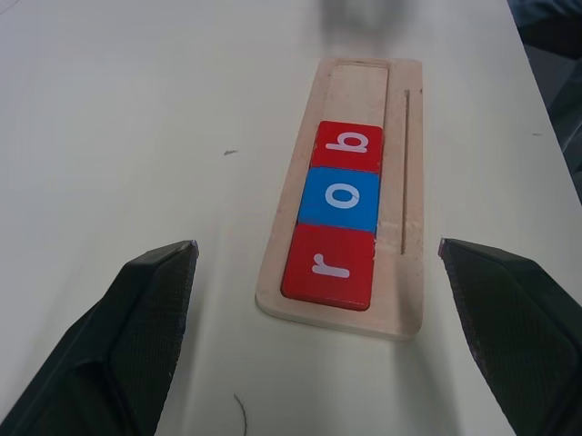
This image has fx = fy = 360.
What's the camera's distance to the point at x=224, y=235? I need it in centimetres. 15.4 cm
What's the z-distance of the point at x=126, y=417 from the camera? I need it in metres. 0.064 m
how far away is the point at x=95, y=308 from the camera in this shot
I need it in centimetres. 6.7 cm
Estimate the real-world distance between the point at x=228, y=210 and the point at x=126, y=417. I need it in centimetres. 10.6 cm
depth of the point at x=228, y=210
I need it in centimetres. 16.2 cm
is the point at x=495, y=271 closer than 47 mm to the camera no
